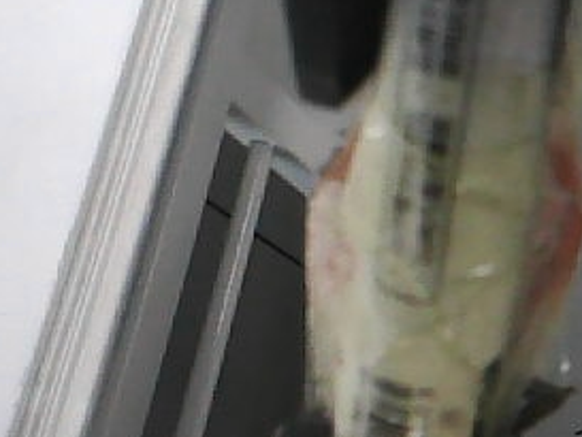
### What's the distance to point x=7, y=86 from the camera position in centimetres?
28.7

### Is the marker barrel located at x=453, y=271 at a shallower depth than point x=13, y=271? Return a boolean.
True

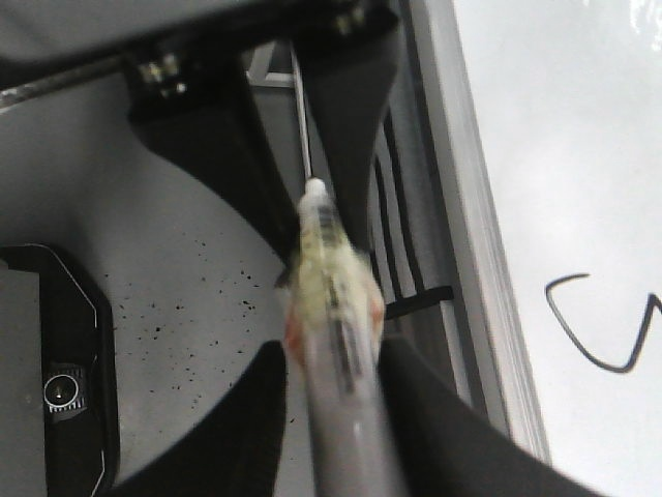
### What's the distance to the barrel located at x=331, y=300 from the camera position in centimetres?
11.2

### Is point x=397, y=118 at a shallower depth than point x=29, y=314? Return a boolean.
True

